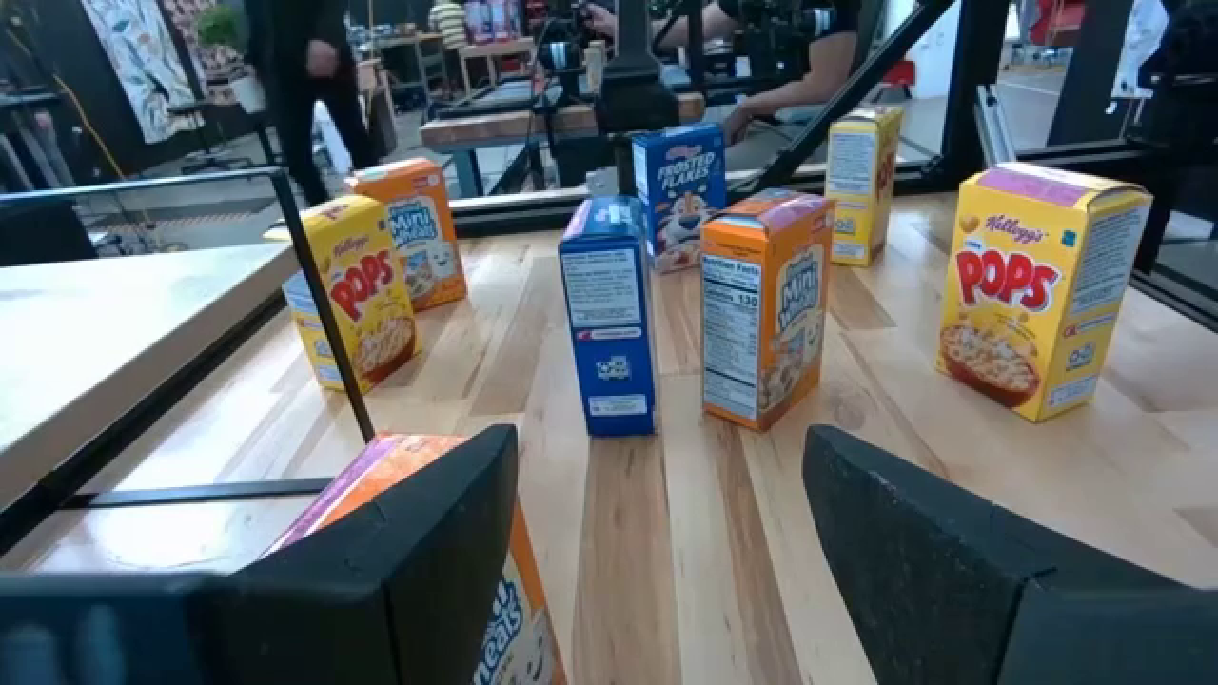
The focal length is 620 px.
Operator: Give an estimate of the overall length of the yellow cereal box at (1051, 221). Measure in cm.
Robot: 12.9 centimetres.
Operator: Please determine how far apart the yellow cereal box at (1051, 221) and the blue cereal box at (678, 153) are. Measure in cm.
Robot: 30.7 centimetres.
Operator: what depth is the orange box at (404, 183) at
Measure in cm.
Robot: 52.1 centimetres.
